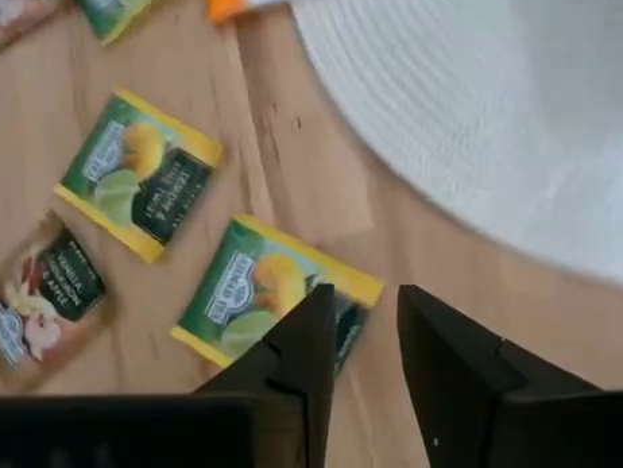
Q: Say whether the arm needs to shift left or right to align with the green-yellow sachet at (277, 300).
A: Left
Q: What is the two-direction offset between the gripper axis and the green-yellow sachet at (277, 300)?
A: 0.035 meters to the left, 0.041 meters down
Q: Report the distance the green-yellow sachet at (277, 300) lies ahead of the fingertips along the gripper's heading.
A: Roughly 0.073 meters
